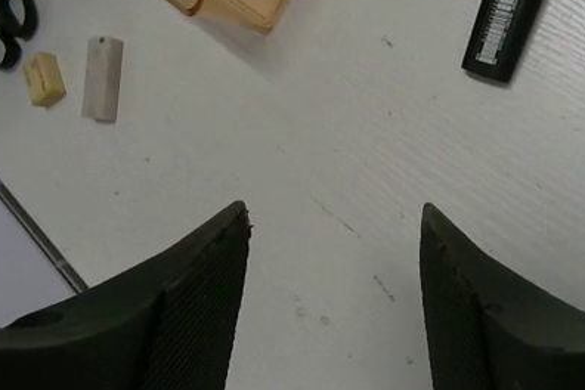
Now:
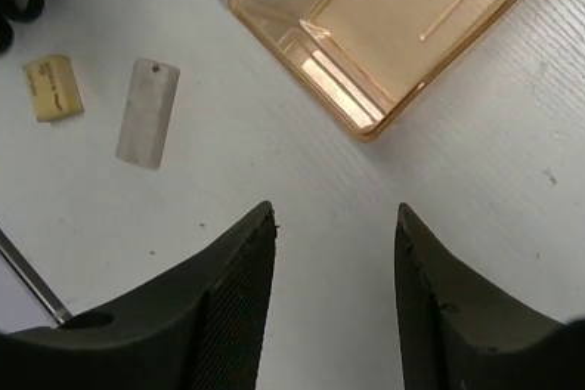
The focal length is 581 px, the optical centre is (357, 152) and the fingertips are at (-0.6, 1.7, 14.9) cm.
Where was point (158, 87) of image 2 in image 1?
[104, 53]
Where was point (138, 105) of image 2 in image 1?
[93, 71]
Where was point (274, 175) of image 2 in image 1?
[191, 103]
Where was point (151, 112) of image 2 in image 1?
[101, 73]
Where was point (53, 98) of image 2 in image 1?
[41, 83]
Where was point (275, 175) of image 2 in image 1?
[192, 103]
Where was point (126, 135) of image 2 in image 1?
[87, 96]
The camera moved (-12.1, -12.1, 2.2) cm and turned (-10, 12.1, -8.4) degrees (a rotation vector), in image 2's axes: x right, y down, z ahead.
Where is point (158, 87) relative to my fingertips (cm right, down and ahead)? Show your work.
Match in image 1: (104, 53)
Lens distortion: small
With the camera's turn undone = (104, 53) rotated by (10, -12.1, 8.4) degrees = (-50, -130)
Parallax in y = -130 - 87 = -217 px
Pixels from centre = -130 - 152 = -282 px
Depth = (focal length * move down - pixels from centre * move ahead) / parallax = (581 * (-12.1) - (-282) * 2.2) / (-217) = (-7030.1 - (-620.4)) / (-217) = -6409.7 / (-217) = 29.5 cm
Right of the camera = (x - centre x) * depth / focal length = (158 - 357) * 29.5 / 581 = -10.1 cm
Down from the camera = (y - centre y) * depth / focal length = (87 - 152) * 29.5 / 581 = -3.3 cm
Offset = (right, down, depth) - fingertips = (-10.1, -3.3, 29.5) - (-0.6, 1.7, 14.9) = (-9.5, -5.0, 14.6) cm
Between the fingers? no
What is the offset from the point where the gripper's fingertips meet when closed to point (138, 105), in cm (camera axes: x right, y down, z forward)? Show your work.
Match in image 1: (93, 71)
Lens distortion: small
With the camera's turn undone = (93, 71) rotated by (10, -12.1, 8.4) degrees = (-66, -111)
Parallax in y = -111 - 105 = -216 px
Pixels from centre = -111 - 152 = -263 px
Depth = (focal length * move down - pixels from centre * move ahead) / parallax = (581 * (-12.1) - (-263) * 2.2) / (-216) = (-7030.1 - (-578.6)) / (-216) = -6451.5 / (-216) = 29.9 cm
Right of the camera = (x - centre x) * depth / focal length = (138 - 357) * 29.9 / 581 = -11.3 cm
Down from the camera = (y - centre y) * depth / focal length = (105 - 152) * 29.9 / 581 = -2.4 cm
Offset = (right, down, depth) - fingertips = (-11.3, -2.4, 29.9) - (-0.6, 1.7, 14.9) = (-10.7, -4.1, 15.0) cm
Between the fingers? no
